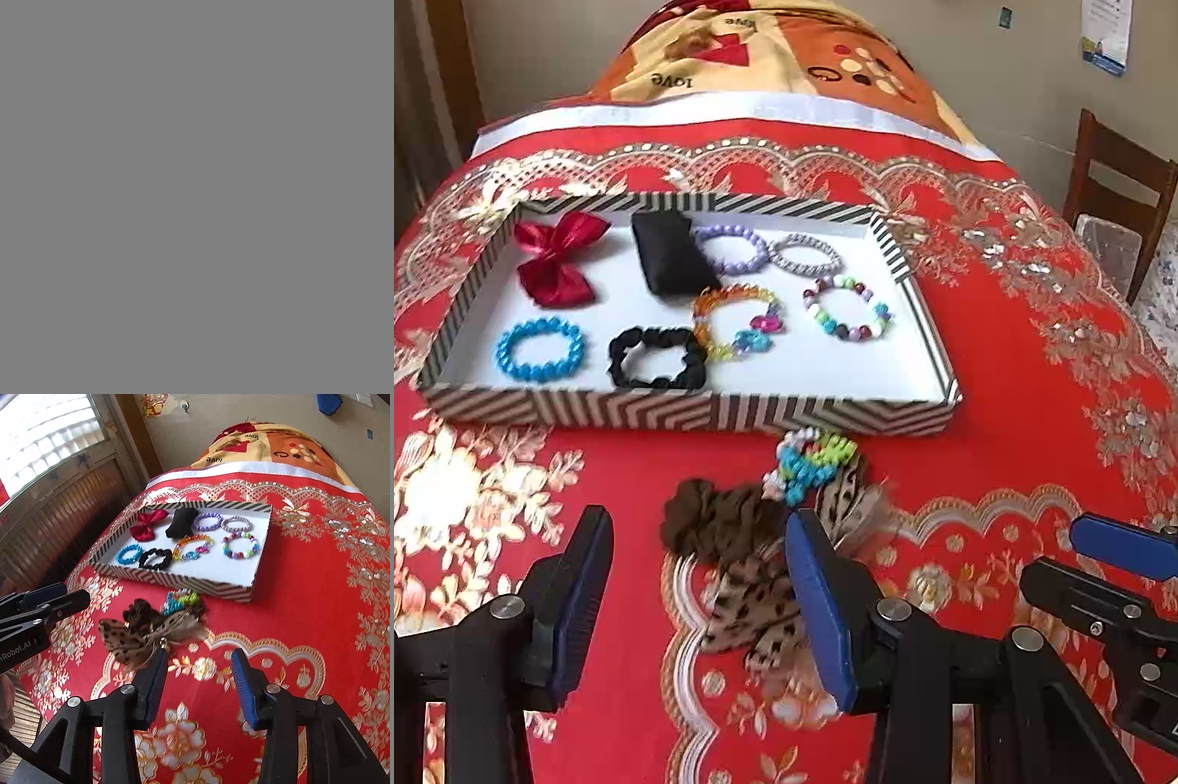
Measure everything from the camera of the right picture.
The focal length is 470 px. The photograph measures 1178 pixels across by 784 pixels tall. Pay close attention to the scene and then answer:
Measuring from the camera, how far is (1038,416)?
329 mm

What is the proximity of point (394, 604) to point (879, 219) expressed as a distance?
460mm

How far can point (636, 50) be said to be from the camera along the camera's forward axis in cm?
55.7

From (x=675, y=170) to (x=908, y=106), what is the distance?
36.8cm

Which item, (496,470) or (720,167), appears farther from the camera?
(720,167)

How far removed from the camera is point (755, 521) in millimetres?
216

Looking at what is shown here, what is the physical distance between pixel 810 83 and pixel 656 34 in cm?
27.3

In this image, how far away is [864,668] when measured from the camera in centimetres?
7.0

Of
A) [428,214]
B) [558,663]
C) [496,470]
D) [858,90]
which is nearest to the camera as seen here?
[558,663]

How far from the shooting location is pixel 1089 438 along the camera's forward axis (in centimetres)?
32.6

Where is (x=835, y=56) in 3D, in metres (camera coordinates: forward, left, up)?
(0.596, -0.104, 0.518)

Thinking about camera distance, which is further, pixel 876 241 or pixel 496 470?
pixel 876 241

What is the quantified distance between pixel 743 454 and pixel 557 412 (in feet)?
0.360

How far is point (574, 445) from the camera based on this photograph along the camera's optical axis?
0.253 metres

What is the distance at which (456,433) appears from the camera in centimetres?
24.1

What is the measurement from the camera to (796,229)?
0.419 meters

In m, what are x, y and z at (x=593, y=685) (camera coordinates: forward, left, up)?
(0.173, 0.083, -0.138)

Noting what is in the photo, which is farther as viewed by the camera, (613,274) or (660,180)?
(660,180)

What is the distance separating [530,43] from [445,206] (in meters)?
0.463

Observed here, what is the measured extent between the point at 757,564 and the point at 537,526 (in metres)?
0.122

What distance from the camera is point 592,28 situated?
1.932 feet

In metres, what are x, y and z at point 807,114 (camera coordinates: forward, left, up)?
(0.504, -0.040, 0.339)

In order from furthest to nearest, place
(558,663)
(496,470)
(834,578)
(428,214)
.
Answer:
(428,214), (496,470), (834,578), (558,663)
